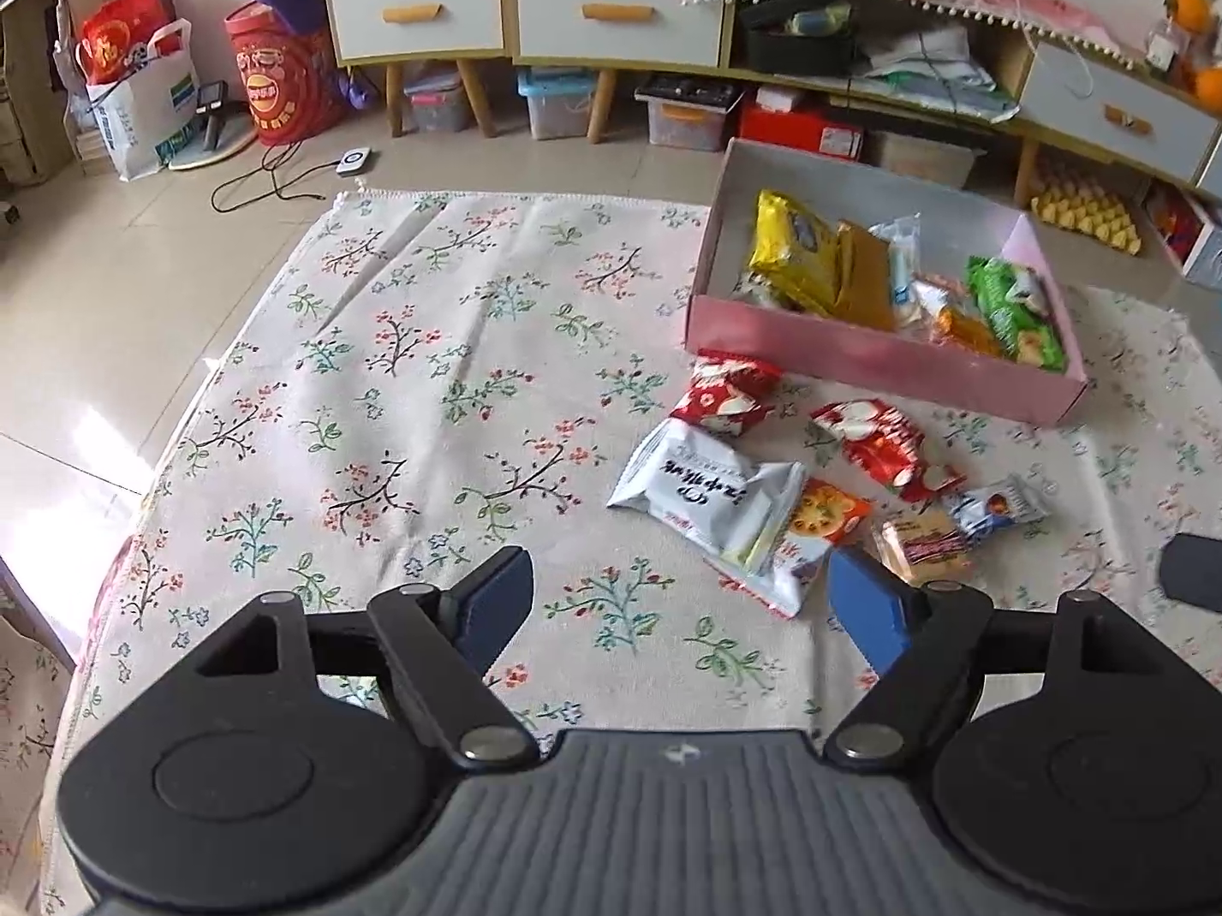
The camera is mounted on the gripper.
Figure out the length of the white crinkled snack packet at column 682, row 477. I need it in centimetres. Roughly 8.5 centimetres
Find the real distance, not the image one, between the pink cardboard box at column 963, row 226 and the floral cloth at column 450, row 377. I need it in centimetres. Roughly 40.5 centimetres
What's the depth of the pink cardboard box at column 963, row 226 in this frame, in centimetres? Roughly 47.0 centimetres
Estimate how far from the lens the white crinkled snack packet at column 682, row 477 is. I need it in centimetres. Roughly 30.0 centimetres
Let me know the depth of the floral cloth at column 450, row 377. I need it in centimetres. Roughly 34.7 centimetres
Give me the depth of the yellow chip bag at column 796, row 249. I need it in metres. Roughly 0.362 metres
